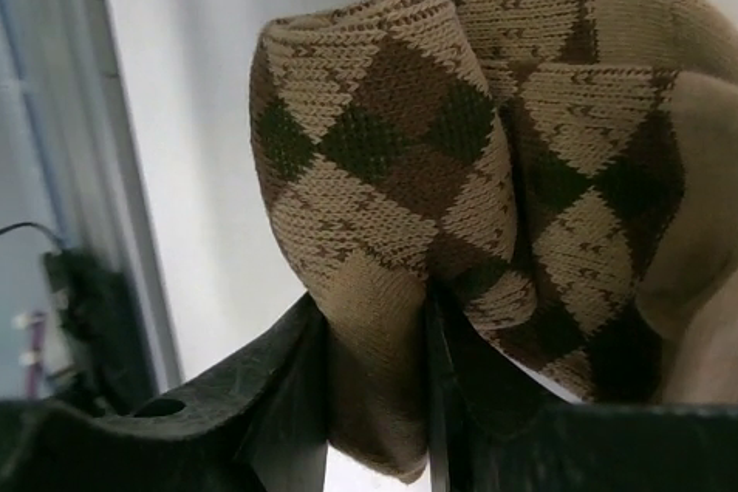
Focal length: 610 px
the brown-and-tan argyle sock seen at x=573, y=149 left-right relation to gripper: Right.
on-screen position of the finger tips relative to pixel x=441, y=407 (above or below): Above.
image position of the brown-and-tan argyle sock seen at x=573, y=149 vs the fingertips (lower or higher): Higher.
